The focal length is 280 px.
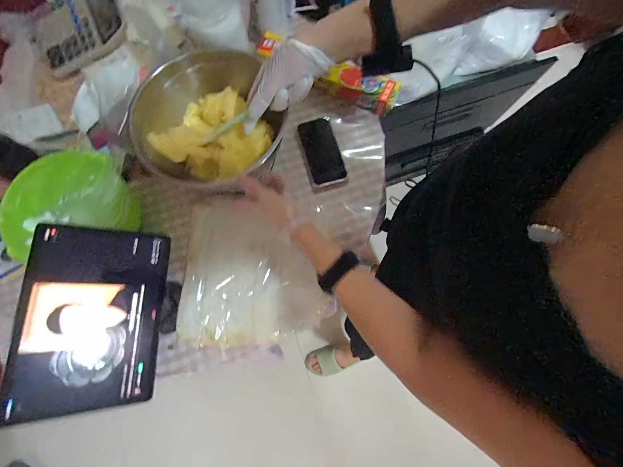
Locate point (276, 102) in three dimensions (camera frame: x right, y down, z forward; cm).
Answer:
(-5.1, -19.0, 40.4)

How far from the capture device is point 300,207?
56.5cm

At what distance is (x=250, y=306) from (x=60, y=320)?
0.886 feet

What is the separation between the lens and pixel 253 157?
0.502 metres

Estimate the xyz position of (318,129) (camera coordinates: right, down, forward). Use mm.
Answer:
(15, -223, 595)

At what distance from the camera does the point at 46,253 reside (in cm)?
37.9

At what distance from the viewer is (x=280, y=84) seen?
384 millimetres

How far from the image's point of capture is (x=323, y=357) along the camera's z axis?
1116mm

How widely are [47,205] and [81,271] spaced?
0.157m

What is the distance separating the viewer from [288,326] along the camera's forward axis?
523 mm

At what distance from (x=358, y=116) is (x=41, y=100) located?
2.221 feet

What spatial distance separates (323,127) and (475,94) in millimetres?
554

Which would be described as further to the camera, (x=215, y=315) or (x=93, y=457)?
(x=93, y=457)

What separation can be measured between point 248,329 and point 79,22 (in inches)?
27.49

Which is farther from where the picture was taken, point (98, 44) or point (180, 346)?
point (98, 44)

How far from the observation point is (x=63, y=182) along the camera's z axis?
458mm

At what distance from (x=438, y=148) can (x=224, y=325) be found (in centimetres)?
102.6

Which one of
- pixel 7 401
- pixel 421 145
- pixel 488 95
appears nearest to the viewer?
pixel 7 401

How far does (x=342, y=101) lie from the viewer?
62.0 cm

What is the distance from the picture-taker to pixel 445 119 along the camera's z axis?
92.1 cm

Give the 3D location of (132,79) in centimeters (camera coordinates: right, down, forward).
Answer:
(-38.0, -32.9, 59.3)

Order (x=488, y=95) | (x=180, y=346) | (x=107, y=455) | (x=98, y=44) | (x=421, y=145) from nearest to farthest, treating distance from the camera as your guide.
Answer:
(x=180, y=346)
(x=98, y=44)
(x=488, y=95)
(x=421, y=145)
(x=107, y=455)
